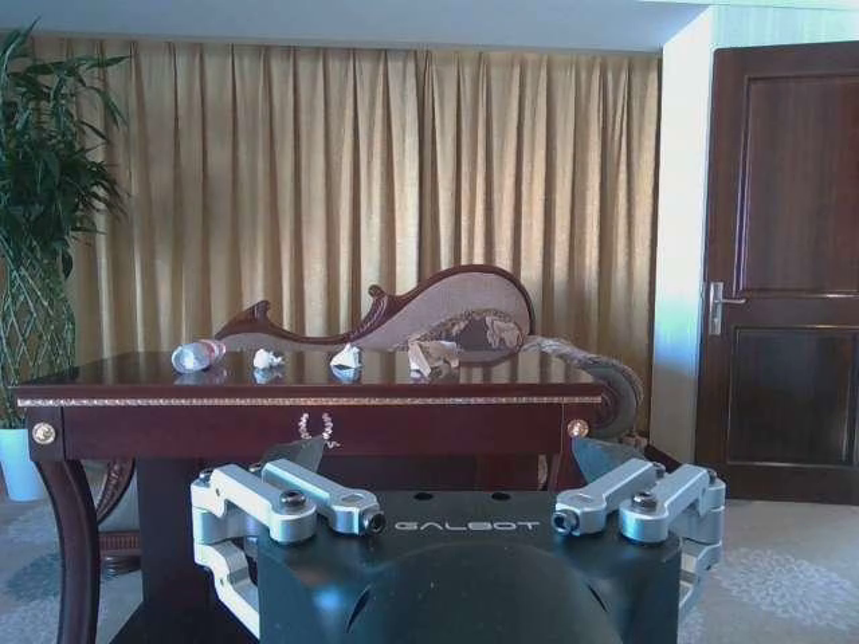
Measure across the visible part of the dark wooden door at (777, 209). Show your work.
True size ≈ 198.9 cm
Opposite edges: (777, 47), (777, 499)
Apparent size = 499 − 47 = 452 px
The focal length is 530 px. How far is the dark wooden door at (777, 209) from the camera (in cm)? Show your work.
Depth = focal length × true size / apparent size = 530 × 198.9 / 452 = 233.2 cm
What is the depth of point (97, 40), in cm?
295.7
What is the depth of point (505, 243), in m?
3.257
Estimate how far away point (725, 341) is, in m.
2.369
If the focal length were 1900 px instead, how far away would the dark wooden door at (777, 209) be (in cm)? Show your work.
Depth = focal length × true size / apparent size = 1900 × 198.9 / 452 = 836.1 cm
